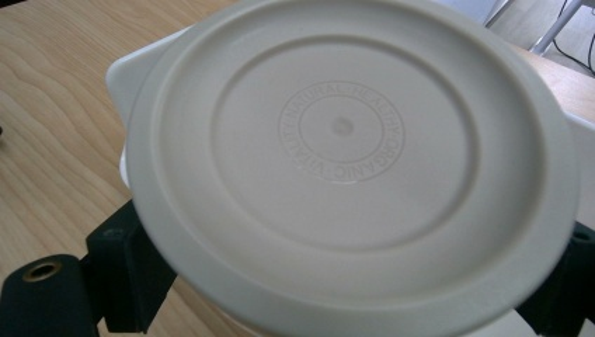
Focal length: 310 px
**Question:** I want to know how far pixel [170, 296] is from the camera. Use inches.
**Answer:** 6.4 in or so.

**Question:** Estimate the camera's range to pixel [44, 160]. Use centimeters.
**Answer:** Approximately 20.8 cm.

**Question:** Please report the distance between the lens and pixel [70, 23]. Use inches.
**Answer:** 11.9 in.

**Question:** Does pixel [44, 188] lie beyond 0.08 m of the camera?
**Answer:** yes

